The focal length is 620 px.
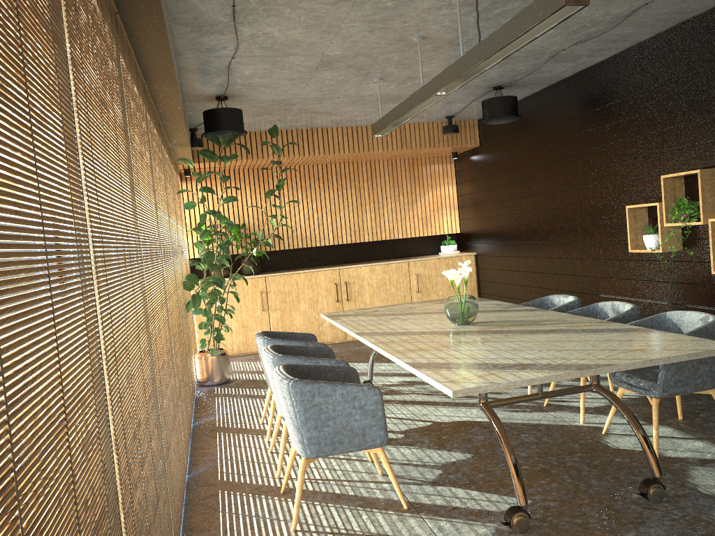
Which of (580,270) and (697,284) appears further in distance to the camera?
(580,270)

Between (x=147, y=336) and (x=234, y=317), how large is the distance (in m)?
6.86

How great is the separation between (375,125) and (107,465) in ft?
18.6

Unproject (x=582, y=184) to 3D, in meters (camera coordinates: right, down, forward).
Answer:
(2.78, -1.03, 7.63)

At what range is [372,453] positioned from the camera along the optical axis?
4469 mm

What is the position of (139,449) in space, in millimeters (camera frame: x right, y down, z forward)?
(-878, 732, 2492)

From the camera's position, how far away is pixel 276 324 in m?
10.1

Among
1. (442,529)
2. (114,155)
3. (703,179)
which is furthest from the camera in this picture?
(703,179)

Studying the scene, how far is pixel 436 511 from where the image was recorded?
12.8 feet

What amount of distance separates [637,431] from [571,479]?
61 centimetres

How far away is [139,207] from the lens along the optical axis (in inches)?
136

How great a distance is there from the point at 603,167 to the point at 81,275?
21.9 ft

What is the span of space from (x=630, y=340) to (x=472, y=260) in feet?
22.6

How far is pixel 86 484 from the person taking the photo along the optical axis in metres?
1.56

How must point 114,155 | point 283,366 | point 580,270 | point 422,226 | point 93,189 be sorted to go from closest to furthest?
point 93,189 → point 114,155 → point 283,366 → point 580,270 → point 422,226

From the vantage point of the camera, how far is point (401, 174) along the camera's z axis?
11.2 meters

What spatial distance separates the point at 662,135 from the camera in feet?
20.5

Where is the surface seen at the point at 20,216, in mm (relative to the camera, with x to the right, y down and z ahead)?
(-672, -104, 1235)

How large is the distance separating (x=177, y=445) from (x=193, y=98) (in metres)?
4.25

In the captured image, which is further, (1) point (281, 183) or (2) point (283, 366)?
(1) point (281, 183)

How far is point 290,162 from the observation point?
10.3 m

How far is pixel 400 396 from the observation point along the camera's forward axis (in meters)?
6.67

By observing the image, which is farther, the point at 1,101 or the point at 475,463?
the point at 475,463
